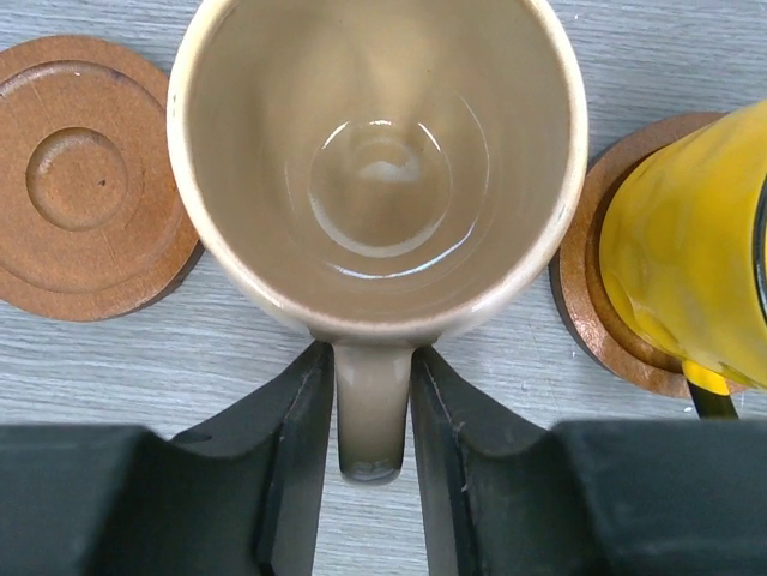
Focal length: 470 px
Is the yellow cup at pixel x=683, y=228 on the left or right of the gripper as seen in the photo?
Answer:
The answer is right.
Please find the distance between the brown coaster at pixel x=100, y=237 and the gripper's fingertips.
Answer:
5 inches from the fingertips.
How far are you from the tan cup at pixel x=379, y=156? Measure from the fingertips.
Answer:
Close to 3 inches.
